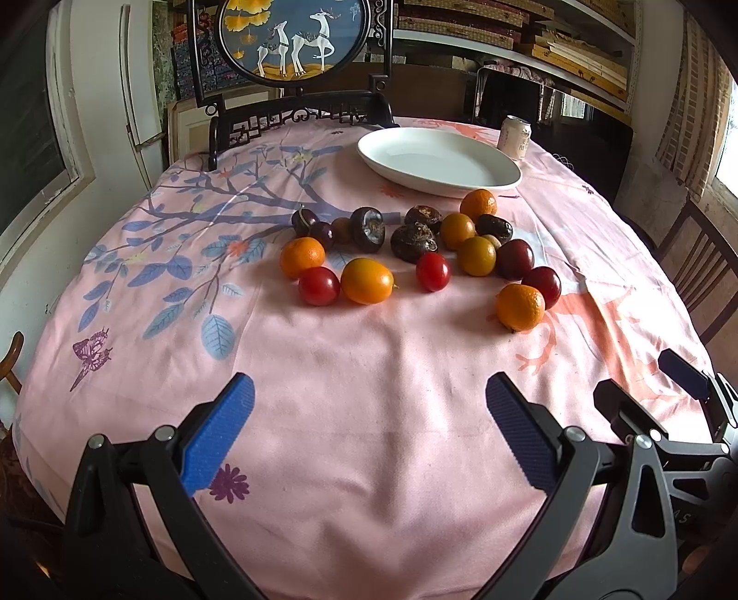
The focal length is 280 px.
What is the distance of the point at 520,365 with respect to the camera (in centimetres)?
18.7

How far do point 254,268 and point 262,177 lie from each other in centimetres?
20.8

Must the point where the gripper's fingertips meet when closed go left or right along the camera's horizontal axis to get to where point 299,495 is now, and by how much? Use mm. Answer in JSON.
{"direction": "left", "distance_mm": 39}

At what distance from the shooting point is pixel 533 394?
0.170 meters

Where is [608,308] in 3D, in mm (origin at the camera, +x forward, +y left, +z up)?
(223, -255, -16)

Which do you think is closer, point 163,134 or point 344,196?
point 344,196

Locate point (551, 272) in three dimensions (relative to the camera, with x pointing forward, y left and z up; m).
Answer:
(0.208, -0.157, 0.018)

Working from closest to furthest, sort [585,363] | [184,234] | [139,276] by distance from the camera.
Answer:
[585,363], [139,276], [184,234]

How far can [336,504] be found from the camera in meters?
0.123

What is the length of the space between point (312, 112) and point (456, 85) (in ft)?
2.832

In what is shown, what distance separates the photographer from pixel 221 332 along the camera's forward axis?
0.644 ft

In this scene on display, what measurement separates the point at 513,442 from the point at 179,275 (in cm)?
29.6

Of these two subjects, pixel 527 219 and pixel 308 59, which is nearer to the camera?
pixel 527 219

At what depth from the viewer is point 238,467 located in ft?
0.431

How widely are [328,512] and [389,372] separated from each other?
0.324 ft

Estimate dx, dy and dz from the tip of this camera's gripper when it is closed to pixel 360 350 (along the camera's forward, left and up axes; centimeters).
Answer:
(6.4, 0.5, -0.5)

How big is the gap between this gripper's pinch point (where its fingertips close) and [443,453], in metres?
0.076

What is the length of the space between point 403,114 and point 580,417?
1.271 meters

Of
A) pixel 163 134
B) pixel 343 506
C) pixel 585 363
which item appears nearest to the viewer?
pixel 343 506

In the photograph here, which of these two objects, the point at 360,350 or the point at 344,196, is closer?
the point at 360,350

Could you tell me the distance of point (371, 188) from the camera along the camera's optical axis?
0.343m

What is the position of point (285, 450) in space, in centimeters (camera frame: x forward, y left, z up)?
(14.3, 4.9, -9.2)

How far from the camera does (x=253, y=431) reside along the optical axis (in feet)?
0.490

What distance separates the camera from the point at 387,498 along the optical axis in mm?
126

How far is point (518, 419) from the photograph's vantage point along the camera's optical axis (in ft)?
0.263

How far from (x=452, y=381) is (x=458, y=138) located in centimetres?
45.7

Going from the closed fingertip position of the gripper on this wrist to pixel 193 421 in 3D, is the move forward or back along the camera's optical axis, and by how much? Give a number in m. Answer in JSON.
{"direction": "back", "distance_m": 0.060}
